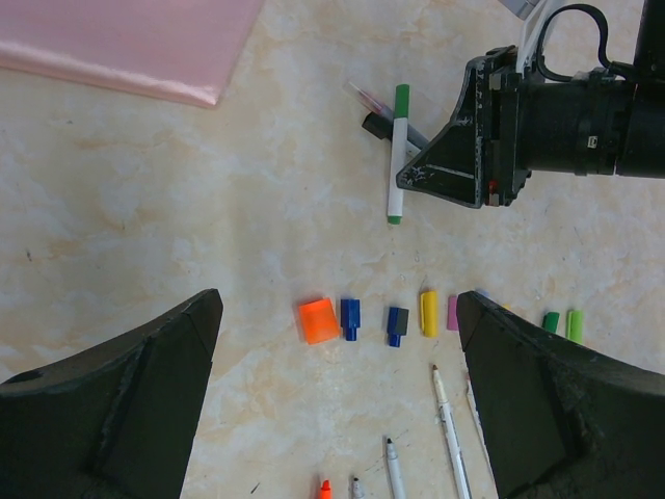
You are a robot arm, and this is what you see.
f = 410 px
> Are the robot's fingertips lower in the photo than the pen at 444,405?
No.
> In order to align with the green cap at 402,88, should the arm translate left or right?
Right.
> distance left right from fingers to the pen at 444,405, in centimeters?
Right 9.2 centimeters.
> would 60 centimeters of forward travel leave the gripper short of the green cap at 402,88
No.
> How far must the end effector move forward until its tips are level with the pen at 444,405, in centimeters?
About 4.3 centimeters.
